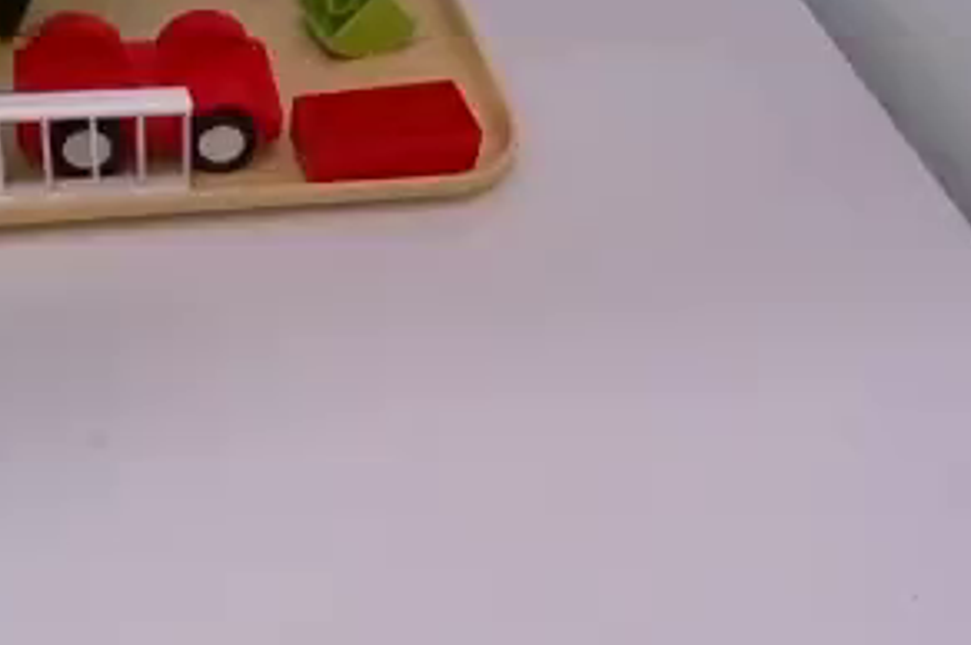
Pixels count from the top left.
1. Looking at this picture, how long is the red brick at [390, 134]?
Approximately 7 cm.
2. I need the width of the red brick at [390, 134].
Approximately 4 cm.
3. What depth would a depth sensor at the camera report for the white fence at [51, 147]?
Approximately 45 cm.
4. Estimate depth: the red car at [217, 88].
Approximately 47 cm.
